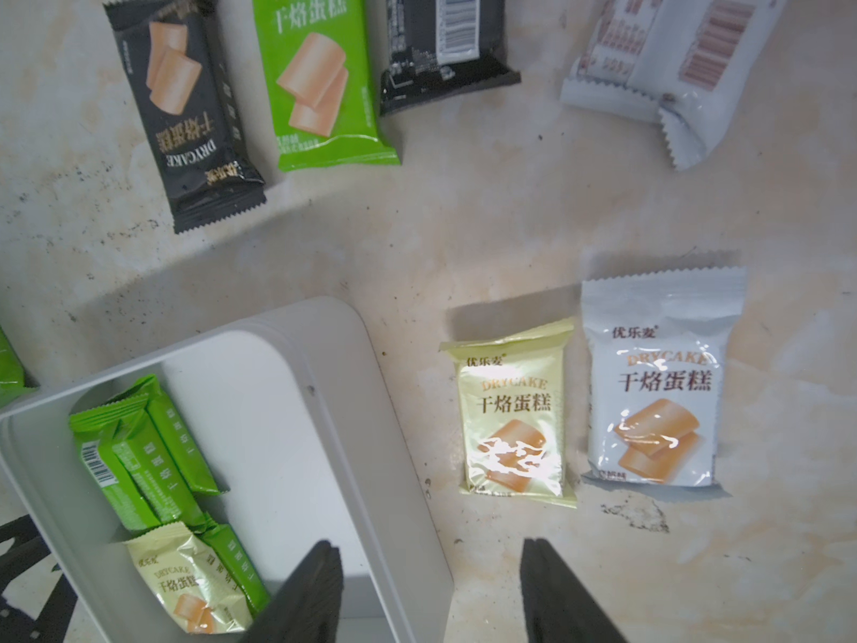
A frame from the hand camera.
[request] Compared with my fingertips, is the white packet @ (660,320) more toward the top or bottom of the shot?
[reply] Top
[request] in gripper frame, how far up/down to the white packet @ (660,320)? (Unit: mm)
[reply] 32 mm up
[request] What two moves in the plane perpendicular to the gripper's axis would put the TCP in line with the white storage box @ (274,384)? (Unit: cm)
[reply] 8.8 cm to the left and 2.2 cm down
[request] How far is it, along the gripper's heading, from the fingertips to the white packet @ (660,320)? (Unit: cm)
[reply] 6.2 cm
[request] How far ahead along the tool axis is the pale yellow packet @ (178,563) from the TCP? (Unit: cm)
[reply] 6.5 cm
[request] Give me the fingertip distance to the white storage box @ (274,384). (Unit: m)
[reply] 0.135 m
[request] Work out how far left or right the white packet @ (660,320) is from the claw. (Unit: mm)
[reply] 84 mm to the right
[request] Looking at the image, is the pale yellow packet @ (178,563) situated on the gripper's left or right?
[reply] Left
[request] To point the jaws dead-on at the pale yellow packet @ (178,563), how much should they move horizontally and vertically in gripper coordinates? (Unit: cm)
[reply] 14.6 cm to the left and 11.1 cm down
